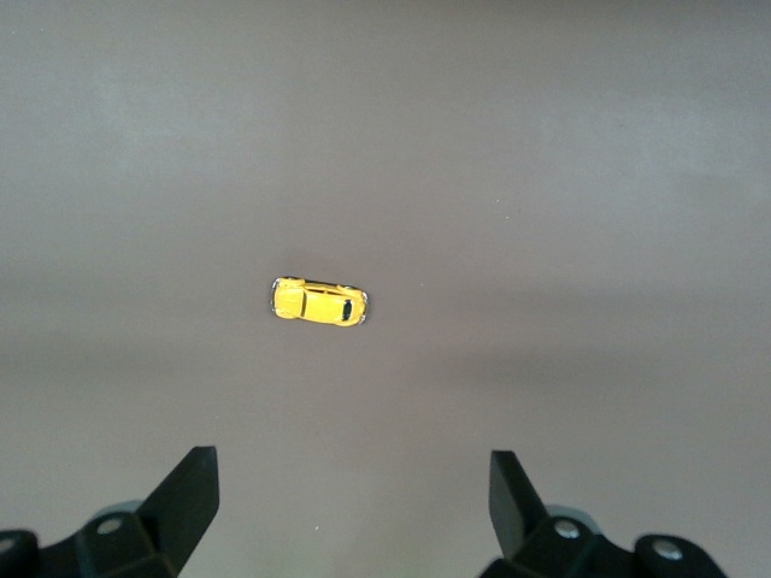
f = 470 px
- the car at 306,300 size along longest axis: 11.0 centimeters.
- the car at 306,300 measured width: 4.6 centimeters.
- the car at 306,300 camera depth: 52.8 centimeters.
